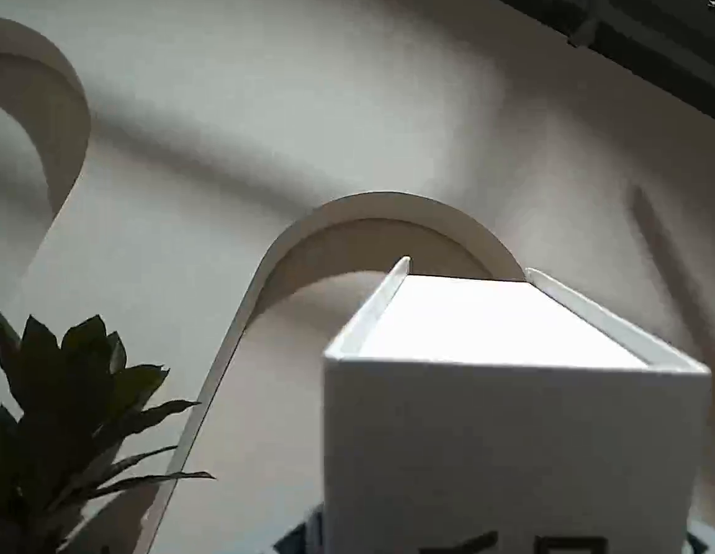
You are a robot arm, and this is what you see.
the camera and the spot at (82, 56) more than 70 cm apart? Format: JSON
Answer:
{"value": true}
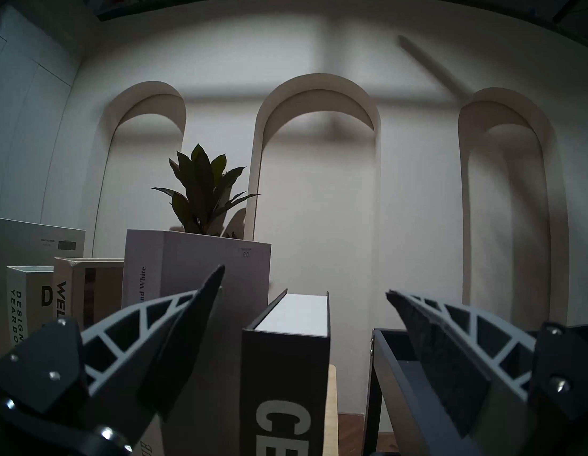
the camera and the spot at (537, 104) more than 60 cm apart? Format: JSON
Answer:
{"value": true}
